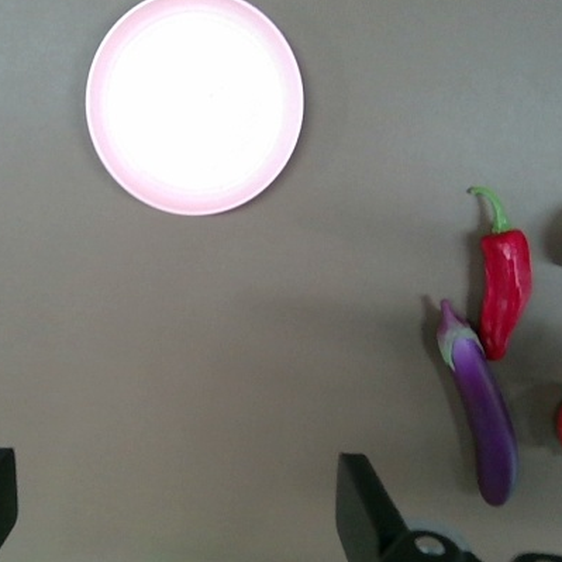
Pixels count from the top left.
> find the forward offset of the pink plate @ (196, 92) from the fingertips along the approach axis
Along the tool axis, the pink plate @ (196, 92) sits beyond the tool tip by 14.3 in.
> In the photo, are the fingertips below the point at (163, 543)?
No.
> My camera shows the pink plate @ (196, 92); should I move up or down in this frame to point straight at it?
Seen from the hand camera, aiming at the pink plate @ (196, 92) calls for a shift up.
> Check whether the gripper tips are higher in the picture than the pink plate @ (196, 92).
No.
